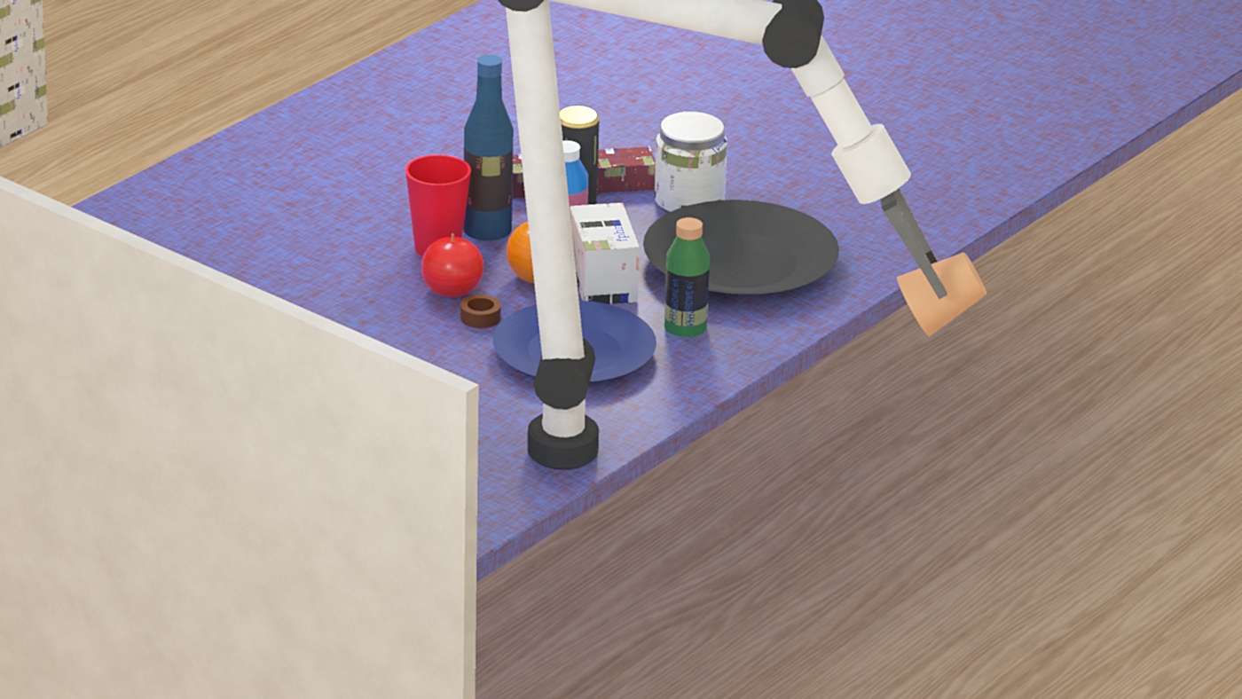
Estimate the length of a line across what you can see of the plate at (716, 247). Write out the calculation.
Real span ~ 23.7 cm
Endpoints: (643, 247), (838, 247)
Span in pixels = 838 - 643 = 195 px
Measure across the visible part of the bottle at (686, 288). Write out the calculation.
Real span ~ 14.5 cm
Endpoints: (685, 336), (689, 218)
Span in pixels = sqrt((689 - 685)**2 + (336 - 218)**2) = 118 px
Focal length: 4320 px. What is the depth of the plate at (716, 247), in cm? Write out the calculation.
Depth = focal length * real span / span in pixels = 4320 * 23.7 / 195 = 525.0 cm
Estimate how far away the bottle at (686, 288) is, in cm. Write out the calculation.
Depth = focal length * real span / span in pixels = 4320 * 14.5 / 118 = 530.8 cm
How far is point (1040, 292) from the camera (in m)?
6.45
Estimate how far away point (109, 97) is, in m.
6.92
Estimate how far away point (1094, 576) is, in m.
5.78
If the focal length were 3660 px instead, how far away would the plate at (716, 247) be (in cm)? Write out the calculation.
Depth = focal length * real span / span in pixels = 3660 * 23.7 / 195 = 444.8 cm
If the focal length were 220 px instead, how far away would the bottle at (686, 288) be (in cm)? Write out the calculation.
Depth = focal length * real span / span in pixels = 220 * 14.5 / 118 = 27.0 cm
